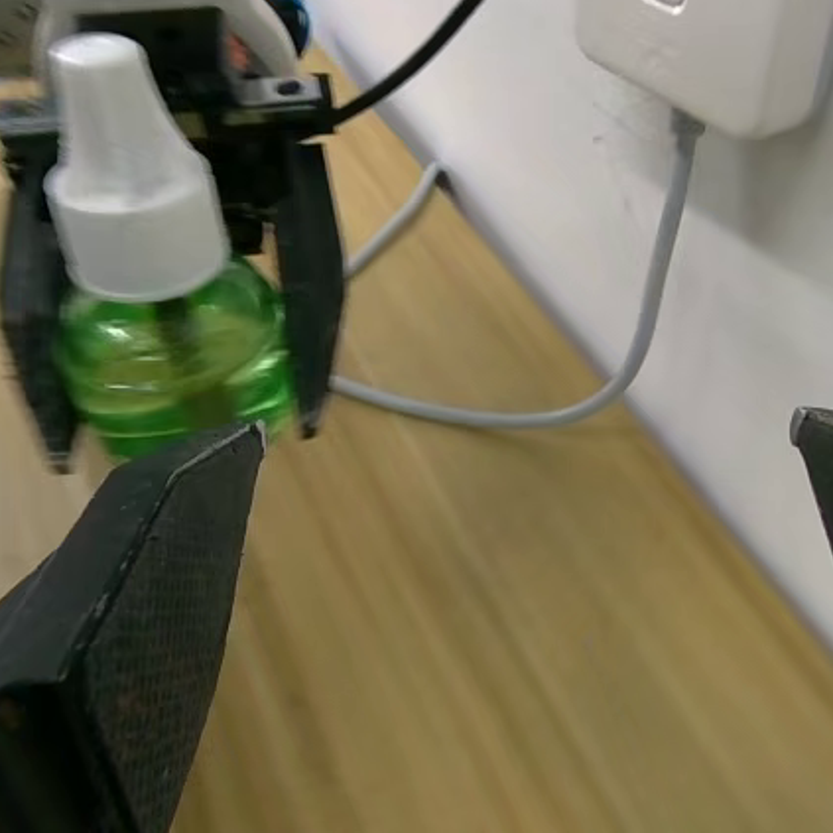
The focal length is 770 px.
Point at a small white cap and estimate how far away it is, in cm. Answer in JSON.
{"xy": [132, 193], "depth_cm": 12.7}
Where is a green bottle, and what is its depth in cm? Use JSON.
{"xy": [172, 349], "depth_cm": 14.4}
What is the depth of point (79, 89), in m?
0.11
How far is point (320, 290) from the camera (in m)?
0.17
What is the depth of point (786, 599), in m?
0.34
